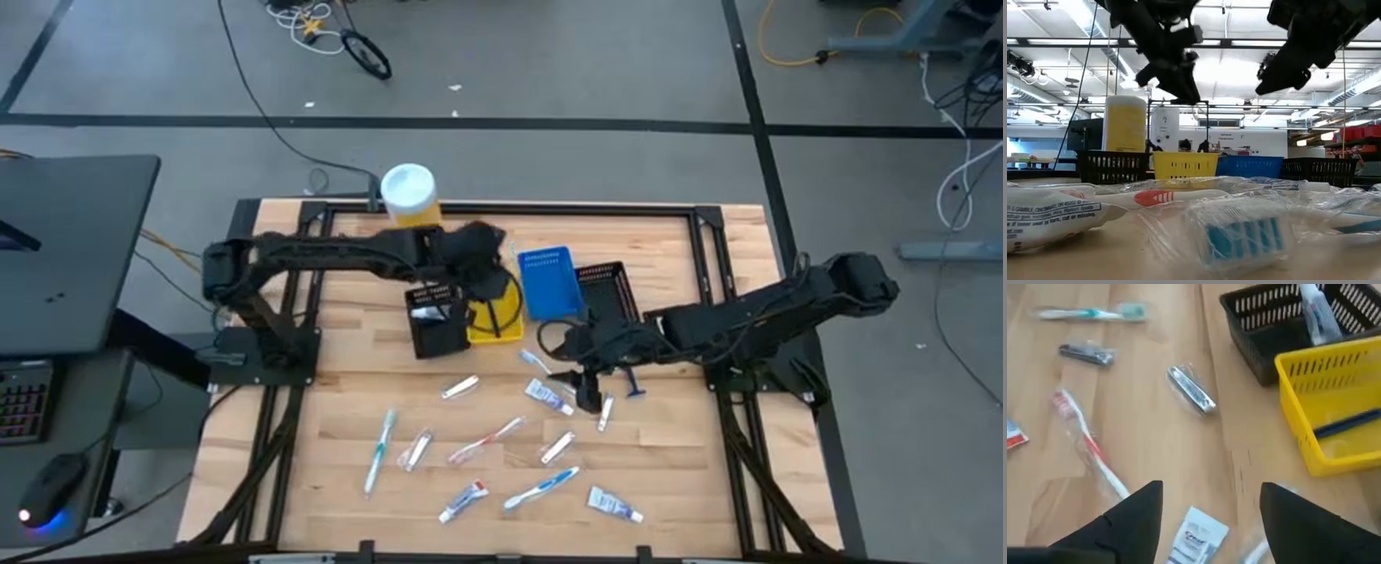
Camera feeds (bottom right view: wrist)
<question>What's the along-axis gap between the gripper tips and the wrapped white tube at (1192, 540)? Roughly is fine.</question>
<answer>Approximately 4 in.</answer>
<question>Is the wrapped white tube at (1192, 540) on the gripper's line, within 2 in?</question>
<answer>Nope.</answer>
